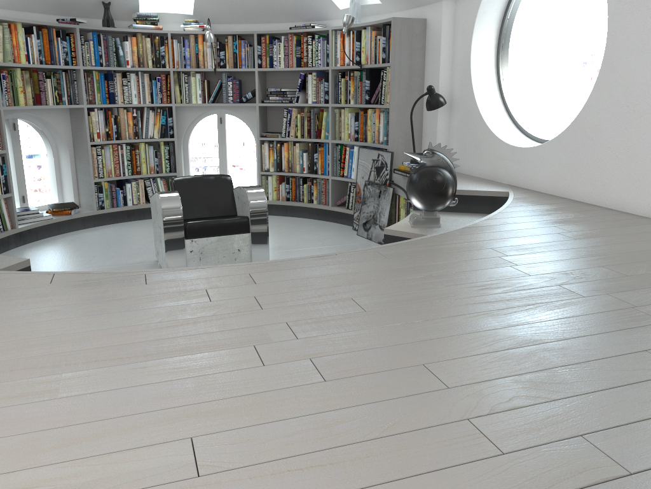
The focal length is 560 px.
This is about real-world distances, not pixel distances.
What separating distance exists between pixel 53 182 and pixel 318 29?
1190cm

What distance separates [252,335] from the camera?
167cm

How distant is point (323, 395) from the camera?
1.34m

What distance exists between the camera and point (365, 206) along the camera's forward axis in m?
5.58

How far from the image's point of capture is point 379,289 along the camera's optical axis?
2068 millimetres

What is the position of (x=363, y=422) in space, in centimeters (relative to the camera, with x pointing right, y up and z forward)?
(8, -43, 123)

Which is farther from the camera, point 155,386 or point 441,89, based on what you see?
point 441,89

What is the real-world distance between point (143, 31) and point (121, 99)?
2.49 feet

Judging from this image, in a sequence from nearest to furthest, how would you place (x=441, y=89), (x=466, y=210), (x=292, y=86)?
(x=466, y=210) < (x=441, y=89) < (x=292, y=86)

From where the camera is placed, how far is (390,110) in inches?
206

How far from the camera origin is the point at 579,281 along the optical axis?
215 centimetres

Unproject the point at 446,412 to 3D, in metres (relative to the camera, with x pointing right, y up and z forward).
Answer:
(0.27, -0.42, 1.27)

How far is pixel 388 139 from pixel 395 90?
0.45m

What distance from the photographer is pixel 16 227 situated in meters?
5.24

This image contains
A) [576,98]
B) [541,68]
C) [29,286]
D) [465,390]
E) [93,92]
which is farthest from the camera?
[541,68]

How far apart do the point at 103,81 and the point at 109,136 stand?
575mm

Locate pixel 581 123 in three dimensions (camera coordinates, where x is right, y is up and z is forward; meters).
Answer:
(1.67, 0.68, 3.67)

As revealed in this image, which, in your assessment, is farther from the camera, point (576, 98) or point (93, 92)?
point (576, 98)

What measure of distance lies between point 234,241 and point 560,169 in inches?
96.6

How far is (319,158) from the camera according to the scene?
246 inches

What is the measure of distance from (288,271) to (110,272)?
718mm

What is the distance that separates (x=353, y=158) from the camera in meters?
5.92

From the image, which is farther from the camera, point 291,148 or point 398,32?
point 291,148
